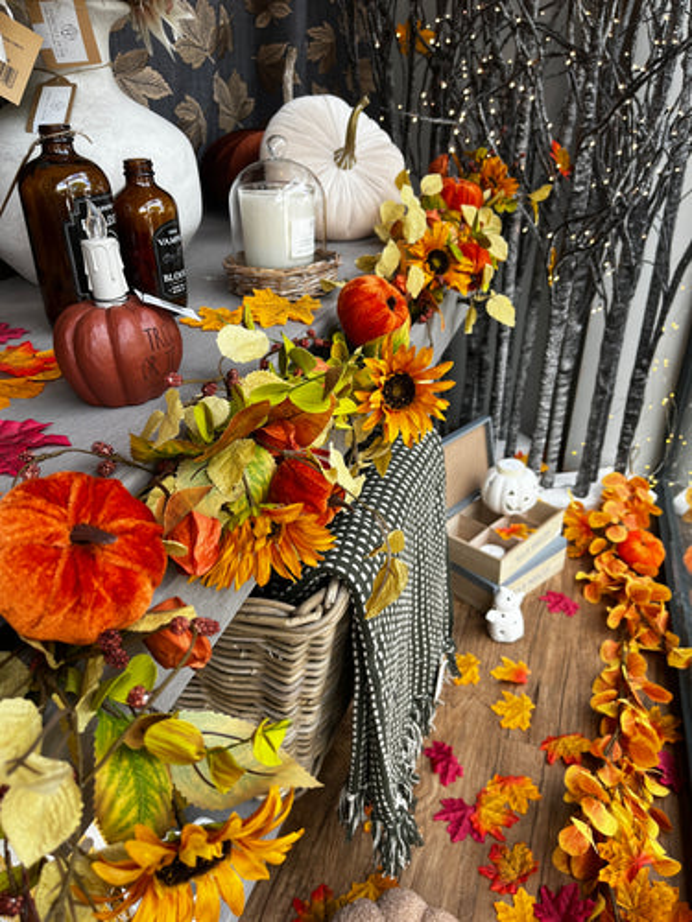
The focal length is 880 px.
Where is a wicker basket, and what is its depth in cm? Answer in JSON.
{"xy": [283, 670], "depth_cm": 95.6}
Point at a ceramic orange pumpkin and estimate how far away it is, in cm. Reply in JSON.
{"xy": [117, 351], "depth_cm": 77.4}
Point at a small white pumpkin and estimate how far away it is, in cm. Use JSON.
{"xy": [340, 159], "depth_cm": 122.8}
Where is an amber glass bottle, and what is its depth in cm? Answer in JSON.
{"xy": [61, 214], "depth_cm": 87.4}
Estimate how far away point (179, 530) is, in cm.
67.8
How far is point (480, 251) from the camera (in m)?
1.144
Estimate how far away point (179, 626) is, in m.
0.630
